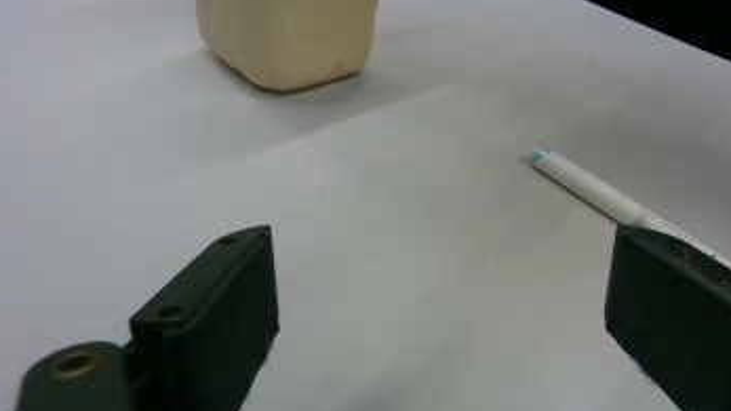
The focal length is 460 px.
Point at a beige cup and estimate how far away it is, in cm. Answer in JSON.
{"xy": [287, 15], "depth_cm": 22.1}
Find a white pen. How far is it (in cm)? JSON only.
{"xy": [576, 180], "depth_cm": 23.7}
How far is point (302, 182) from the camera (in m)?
0.21
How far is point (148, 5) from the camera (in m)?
0.31
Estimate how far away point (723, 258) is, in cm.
22.5
